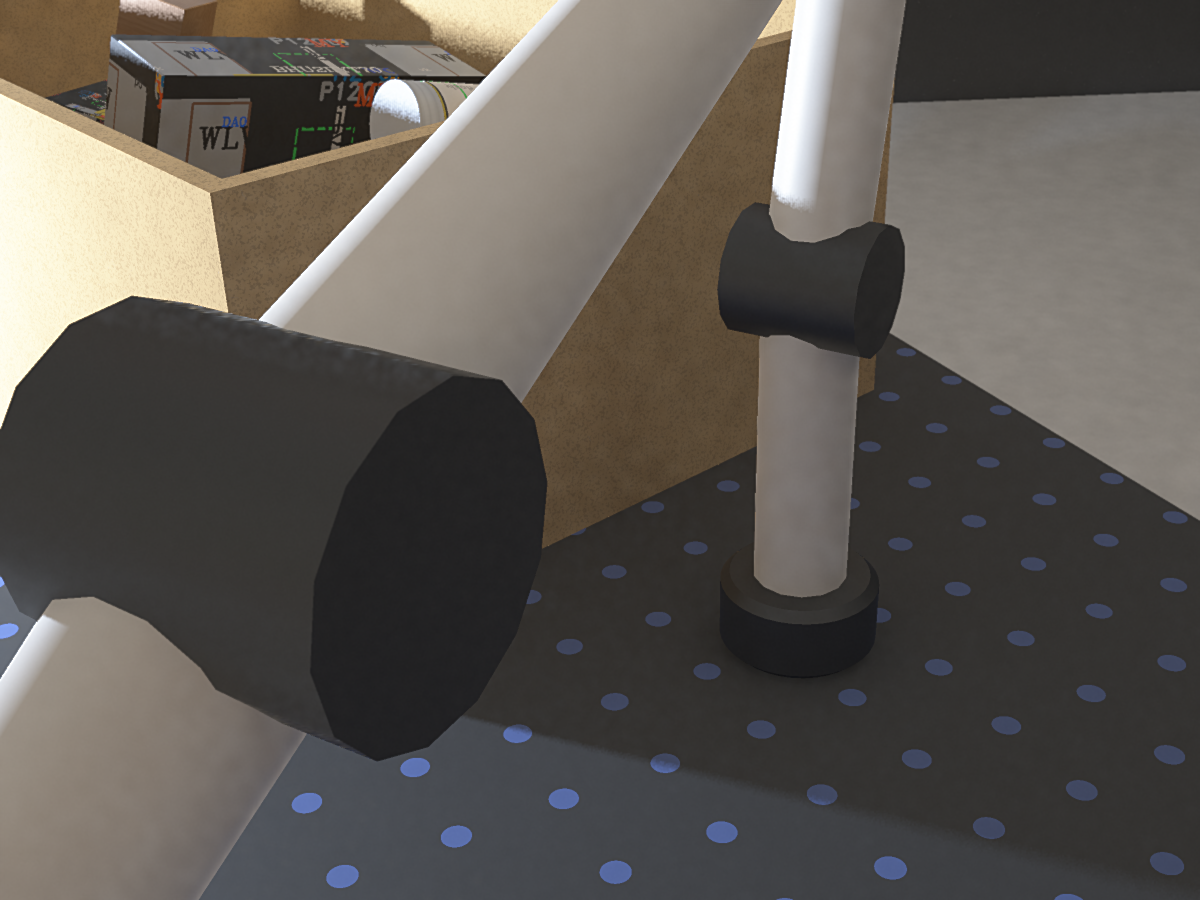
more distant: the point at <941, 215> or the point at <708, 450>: the point at <941, 215>
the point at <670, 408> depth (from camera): 0.79 m
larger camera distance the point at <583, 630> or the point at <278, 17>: the point at <278, 17>
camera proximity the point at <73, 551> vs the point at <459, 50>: the point at <73, 551>
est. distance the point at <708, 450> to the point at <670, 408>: 0.04 m
